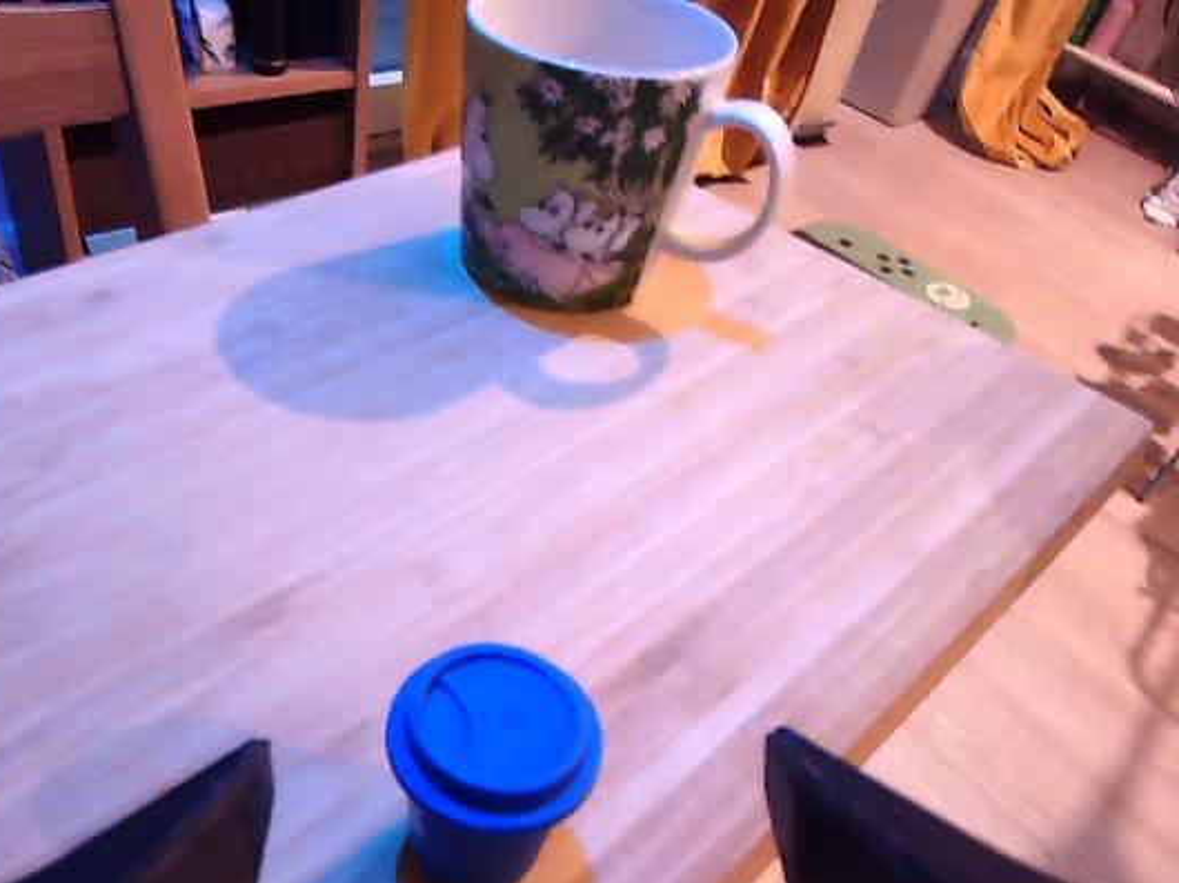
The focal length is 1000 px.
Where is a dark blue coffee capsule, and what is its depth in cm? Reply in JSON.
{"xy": [490, 768], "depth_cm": 16.2}
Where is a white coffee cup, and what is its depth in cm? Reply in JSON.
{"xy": [590, 145], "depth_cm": 29.4}
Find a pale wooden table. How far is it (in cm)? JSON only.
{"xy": [92, 512], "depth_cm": 25.1}
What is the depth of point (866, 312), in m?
0.363
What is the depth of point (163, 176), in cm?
50.3
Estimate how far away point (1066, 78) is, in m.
2.722
